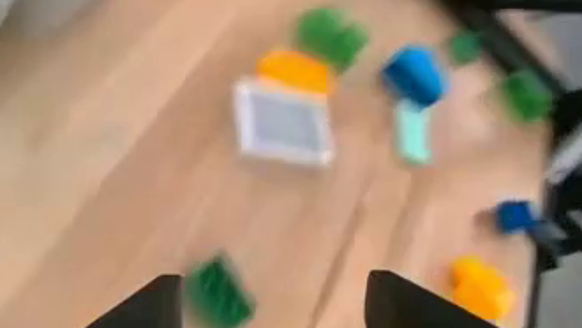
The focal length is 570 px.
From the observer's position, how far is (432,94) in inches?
24.52

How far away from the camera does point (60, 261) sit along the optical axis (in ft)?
1.10

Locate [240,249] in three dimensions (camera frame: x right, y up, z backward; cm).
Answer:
(-3.8, -6.4, -42.4)

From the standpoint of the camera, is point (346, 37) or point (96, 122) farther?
point (346, 37)

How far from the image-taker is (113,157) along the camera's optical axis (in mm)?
388

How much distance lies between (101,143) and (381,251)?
0.871 ft

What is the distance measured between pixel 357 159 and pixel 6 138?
1.038 ft

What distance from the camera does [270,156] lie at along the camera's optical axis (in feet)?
1.58

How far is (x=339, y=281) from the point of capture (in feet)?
1.55

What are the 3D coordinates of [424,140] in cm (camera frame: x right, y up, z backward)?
(13.4, 2.4, -60.9)

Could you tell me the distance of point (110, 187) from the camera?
37.6 cm

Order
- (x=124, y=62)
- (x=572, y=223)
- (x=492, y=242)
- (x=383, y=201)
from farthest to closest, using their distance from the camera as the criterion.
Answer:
(x=572, y=223) → (x=492, y=242) → (x=383, y=201) → (x=124, y=62)

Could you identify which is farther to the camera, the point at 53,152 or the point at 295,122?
the point at 295,122

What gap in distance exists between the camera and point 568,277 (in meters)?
2.31

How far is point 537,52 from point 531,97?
4.56 inches

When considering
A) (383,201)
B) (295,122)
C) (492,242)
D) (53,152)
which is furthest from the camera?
(492,242)

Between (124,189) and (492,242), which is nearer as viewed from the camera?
(124,189)

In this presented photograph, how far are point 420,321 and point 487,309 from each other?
1.634ft

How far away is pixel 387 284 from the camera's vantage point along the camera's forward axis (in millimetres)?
100

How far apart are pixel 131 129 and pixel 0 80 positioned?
0.09 metres

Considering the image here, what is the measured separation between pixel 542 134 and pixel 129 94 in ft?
1.94

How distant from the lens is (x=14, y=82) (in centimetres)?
36.3

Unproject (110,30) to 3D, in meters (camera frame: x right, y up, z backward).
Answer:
(-0.139, 0.103, -0.430)
